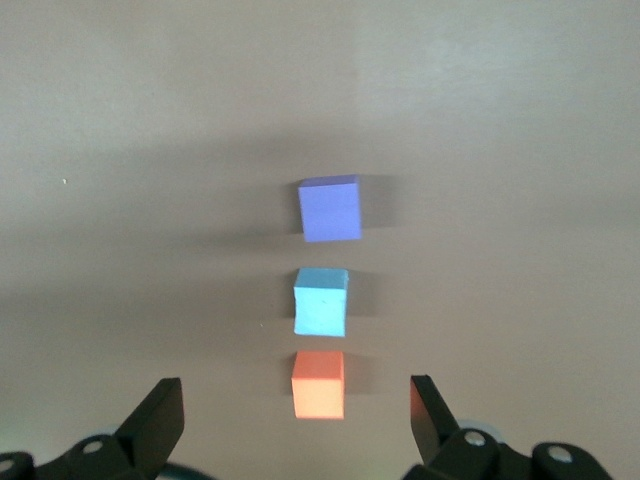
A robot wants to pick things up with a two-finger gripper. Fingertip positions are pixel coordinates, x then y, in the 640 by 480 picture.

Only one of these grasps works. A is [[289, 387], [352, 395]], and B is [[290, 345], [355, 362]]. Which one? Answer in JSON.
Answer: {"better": "A", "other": "slips"}

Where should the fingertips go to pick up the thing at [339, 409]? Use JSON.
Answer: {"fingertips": [[289, 383], [351, 382]]}

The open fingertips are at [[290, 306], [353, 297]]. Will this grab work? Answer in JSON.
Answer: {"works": true}

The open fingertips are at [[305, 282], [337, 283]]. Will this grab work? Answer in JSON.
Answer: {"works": false, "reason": "too_narrow"}

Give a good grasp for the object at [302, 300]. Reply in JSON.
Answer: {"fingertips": [[291, 298], [354, 300]]}

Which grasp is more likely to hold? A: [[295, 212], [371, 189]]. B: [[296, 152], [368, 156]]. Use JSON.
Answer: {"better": "A", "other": "misses"}

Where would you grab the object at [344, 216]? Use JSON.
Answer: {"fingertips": [[296, 209], [369, 202]]}

